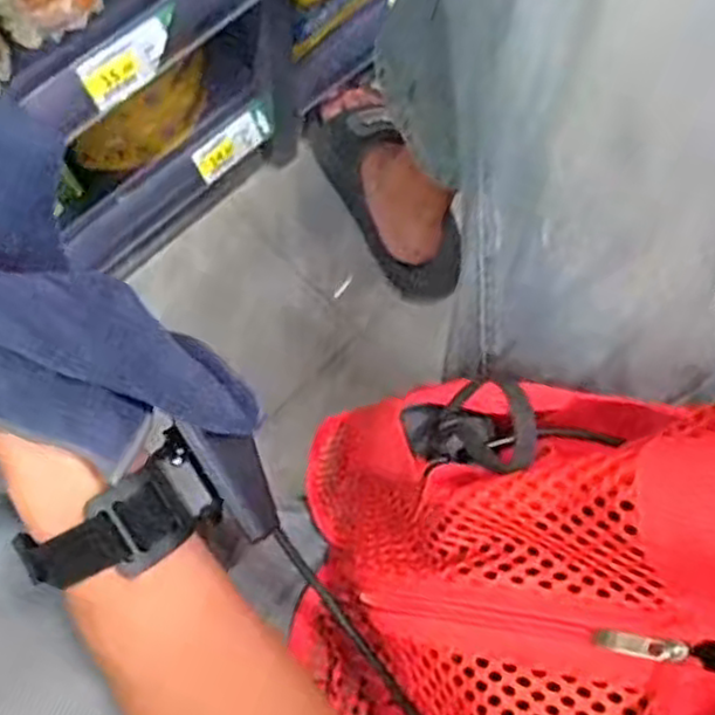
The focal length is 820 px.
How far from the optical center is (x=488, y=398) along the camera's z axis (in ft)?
1.34

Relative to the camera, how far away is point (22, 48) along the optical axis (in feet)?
1.97

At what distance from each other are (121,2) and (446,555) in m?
0.51

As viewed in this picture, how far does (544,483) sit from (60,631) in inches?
8.28

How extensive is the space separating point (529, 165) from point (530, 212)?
24 mm

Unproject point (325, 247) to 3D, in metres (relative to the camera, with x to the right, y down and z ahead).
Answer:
(-0.037, -0.120, 0.906)

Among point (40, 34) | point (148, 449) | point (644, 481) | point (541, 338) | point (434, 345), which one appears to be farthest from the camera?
point (434, 345)

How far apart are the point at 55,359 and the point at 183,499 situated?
0.08m

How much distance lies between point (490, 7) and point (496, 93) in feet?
0.15

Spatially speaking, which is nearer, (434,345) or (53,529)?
(53,529)

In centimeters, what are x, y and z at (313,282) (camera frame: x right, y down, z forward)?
(-5.1, -8.1, 90.5)

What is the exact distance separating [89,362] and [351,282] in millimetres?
604

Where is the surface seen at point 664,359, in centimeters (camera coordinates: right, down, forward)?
(16.0, 0.2, 44.6)

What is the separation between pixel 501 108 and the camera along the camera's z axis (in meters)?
0.46

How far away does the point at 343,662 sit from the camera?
0.39 meters

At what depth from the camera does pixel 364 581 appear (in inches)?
14.52

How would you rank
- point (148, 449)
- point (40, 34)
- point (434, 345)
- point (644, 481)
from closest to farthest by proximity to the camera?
point (644, 481) < point (148, 449) < point (40, 34) < point (434, 345)

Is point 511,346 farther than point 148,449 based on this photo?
Yes

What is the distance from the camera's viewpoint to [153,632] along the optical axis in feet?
1.05

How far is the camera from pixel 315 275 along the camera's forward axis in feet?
2.97

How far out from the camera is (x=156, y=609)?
0.32 meters

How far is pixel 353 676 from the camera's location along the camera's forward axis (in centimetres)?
39.1
